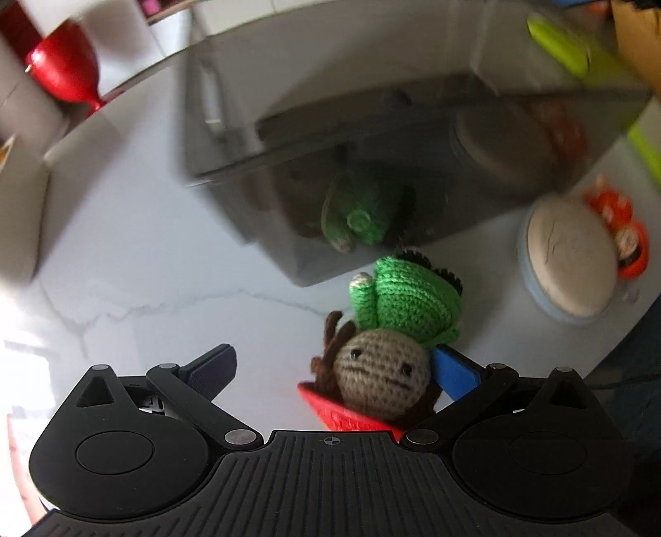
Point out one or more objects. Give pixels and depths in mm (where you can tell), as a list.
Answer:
- smoky bin [414, 137]
- white counter [165, 269]: 198 mm

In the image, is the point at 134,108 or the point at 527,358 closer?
the point at 527,358

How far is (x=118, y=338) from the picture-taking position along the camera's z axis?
0.186 metres

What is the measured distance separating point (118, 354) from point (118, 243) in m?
0.090

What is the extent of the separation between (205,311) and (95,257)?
0.125 metres

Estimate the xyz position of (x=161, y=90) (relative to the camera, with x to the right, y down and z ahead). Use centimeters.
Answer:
(-19.6, -21.3, 27.2)

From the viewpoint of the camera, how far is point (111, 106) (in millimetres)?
277

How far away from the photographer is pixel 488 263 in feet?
0.674

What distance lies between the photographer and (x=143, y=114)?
25.8 centimetres

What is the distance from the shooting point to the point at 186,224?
20.8 centimetres

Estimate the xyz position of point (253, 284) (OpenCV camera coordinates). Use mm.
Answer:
(-49, 7, 194)

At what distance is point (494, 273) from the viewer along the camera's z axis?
7.98 inches

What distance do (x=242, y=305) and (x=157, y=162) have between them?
0.531ft

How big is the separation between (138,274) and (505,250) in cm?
27.6

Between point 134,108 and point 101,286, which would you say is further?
point 134,108

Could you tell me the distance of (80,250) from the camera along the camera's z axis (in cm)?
21.1

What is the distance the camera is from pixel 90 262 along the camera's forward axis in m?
0.206
